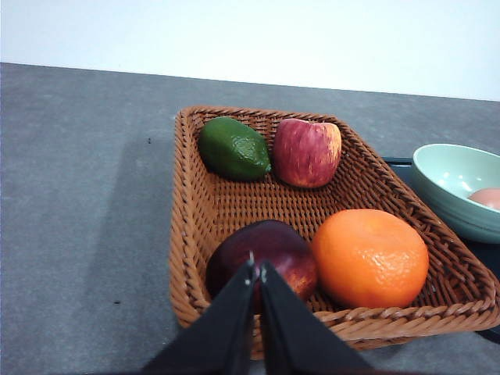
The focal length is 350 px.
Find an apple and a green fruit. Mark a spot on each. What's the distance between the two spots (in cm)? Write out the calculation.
Apple: at (306, 151), depth ≈ 34.0 cm
Green fruit: at (233, 150), depth ≈ 34.7 cm
Offset across the image ≈ 7.1 cm
Depth offset = 34.7 - 34.0 = 0.7 cm
Straight-line distance = √(offset across the image² + depth offset²) = √(7.1² + 0.7²) = 7.1 cm
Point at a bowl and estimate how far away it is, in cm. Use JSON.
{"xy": [448, 172], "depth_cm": 41.3}
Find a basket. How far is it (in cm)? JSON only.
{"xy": [458, 281], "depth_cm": 23.1}
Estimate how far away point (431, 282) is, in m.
0.246
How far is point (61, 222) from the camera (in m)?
0.304
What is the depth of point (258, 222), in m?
0.230
